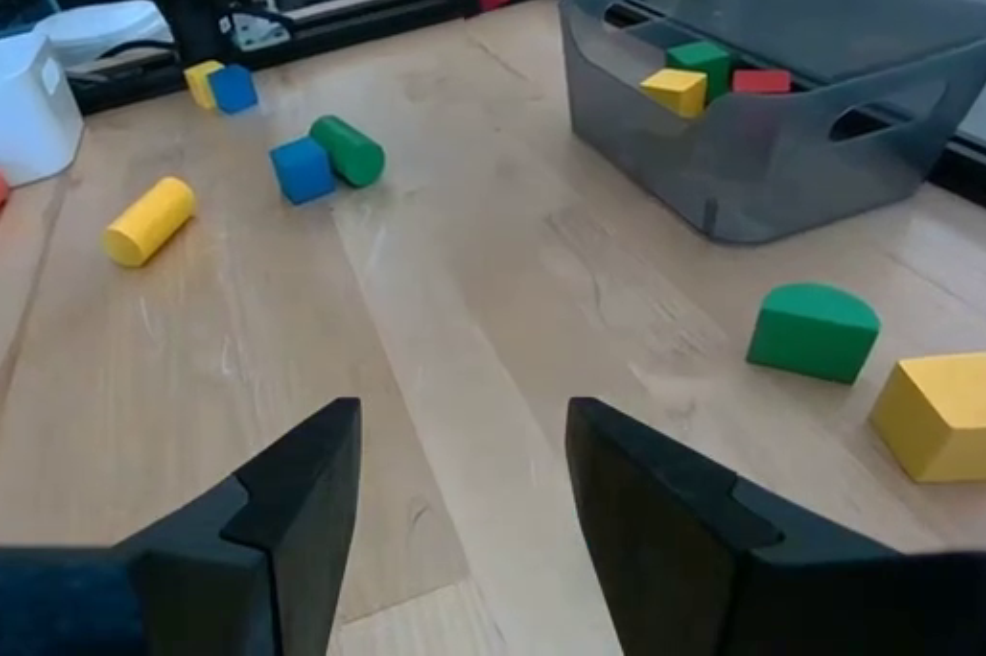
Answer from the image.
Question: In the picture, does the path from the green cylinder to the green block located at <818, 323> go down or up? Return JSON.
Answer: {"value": "down"}

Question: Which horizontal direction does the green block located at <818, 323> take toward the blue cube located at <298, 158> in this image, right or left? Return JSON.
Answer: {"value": "left"}

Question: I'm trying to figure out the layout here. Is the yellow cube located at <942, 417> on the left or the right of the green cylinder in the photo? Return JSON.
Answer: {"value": "right"}

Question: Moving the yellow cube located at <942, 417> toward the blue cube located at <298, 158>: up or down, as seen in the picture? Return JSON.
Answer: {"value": "up"}

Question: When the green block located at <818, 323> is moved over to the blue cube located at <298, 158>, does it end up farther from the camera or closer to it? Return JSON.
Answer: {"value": "farther"}

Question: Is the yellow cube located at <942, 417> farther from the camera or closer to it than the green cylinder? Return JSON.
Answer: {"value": "closer"}

